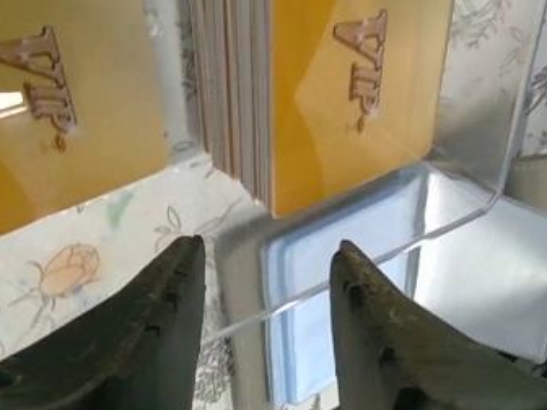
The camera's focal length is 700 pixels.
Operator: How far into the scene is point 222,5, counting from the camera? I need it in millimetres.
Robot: ~158 mm.
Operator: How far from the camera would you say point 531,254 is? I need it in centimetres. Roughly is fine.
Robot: ~27 cm.
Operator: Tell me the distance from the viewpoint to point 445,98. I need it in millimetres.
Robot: ~255 mm.
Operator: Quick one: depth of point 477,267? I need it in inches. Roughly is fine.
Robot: ~11 in.
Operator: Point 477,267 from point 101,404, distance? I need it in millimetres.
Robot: ~244 mm.
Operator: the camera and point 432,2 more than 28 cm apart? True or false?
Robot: False.
